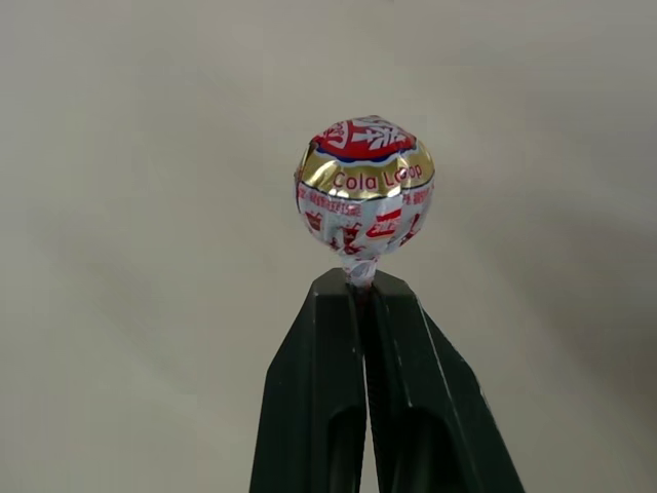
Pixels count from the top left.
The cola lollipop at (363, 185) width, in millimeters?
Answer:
approx. 29 millimeters
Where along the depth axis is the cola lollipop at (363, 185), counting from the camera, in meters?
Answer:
approx. 0.075 meters
